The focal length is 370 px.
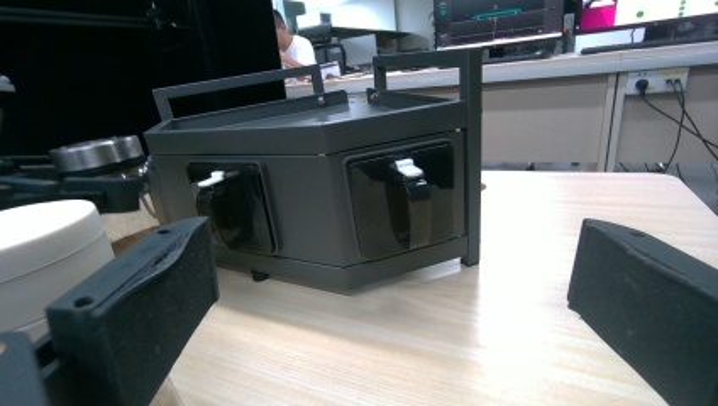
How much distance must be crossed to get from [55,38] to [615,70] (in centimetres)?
196.4

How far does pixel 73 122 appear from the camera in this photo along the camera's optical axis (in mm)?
1230

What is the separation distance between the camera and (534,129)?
5.220 feet

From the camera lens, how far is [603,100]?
1.441 m

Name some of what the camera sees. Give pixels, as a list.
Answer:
- box (339, 170)

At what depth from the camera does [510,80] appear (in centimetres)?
153.2

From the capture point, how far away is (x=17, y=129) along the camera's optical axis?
1100 mm

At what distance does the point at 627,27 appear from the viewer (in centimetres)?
213.2

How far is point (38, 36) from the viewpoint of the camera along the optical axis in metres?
1.141

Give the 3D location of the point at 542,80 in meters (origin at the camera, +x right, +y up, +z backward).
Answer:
(0.756, 0.504, -1.502)

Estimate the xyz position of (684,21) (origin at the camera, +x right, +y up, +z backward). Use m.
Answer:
(1.780, 0.993, -2.001)

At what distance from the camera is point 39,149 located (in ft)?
3.778
